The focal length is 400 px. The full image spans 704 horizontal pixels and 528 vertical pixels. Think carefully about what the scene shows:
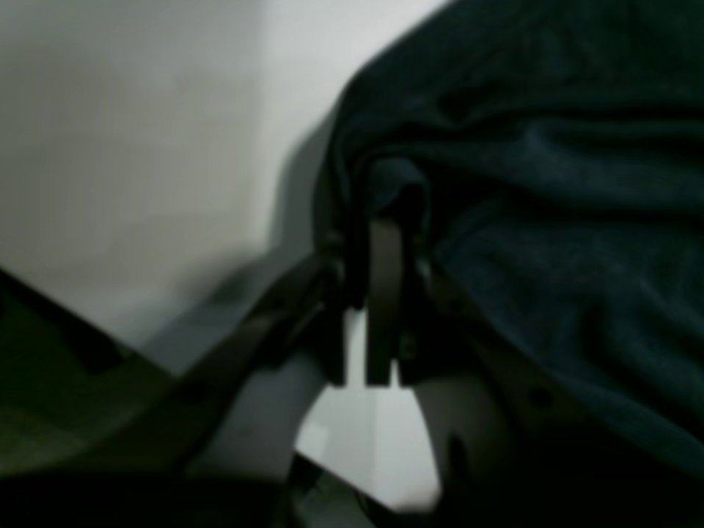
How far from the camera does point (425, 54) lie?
118 millimetres

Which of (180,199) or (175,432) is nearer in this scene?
(175,432)

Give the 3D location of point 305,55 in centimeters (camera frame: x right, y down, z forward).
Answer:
(-1.3, -5.9, 11.4)

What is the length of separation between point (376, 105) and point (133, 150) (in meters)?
0.07

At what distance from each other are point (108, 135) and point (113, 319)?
0.05 m

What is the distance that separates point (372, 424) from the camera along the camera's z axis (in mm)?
134

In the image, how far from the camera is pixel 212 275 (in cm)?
11.4

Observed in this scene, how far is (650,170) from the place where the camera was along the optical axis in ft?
0.48

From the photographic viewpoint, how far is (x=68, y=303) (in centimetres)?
10.4

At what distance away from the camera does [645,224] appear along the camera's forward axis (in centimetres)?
14.9

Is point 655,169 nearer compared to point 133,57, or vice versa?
point 133,57

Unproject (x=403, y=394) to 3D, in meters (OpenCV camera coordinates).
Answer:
(0.018, 0.045, 0.136)

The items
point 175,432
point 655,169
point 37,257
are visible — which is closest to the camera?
point 175,432

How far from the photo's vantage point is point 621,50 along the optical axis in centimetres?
13.6

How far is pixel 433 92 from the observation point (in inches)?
4.68

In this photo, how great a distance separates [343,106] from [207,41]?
0.128 ft

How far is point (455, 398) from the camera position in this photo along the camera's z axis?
0.248ft

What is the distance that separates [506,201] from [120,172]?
0.11 metres

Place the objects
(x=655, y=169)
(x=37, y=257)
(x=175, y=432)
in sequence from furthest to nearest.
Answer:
(x=655, y=169)
(x=37, y=257)
(x=175, y=432)

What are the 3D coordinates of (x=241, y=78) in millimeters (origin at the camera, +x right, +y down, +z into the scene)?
(-30, -51, 110)

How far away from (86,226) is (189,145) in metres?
0.03

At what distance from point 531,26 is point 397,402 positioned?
13.1cm
